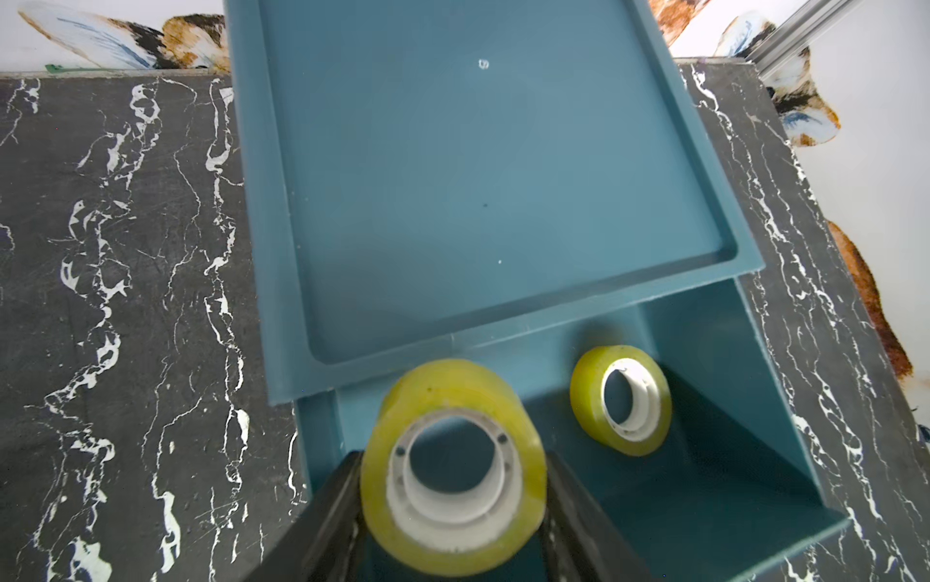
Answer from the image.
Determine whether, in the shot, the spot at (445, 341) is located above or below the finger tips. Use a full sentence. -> In the shot, the spot at (445, 341) is above the finger tips.
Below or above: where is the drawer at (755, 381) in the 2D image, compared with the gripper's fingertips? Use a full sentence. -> The drawer at (755, 381) appears above the gripper's fingertips in the 2D image.
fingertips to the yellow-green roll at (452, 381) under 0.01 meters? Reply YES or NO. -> NO.
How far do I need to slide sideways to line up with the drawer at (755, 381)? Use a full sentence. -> With respect to the gripper tips, the lateral displacement of the drawer is 0.130 meters to the right.
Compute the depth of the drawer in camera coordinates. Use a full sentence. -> In this image, the depth of the drawer is roughly 0.141 meters.
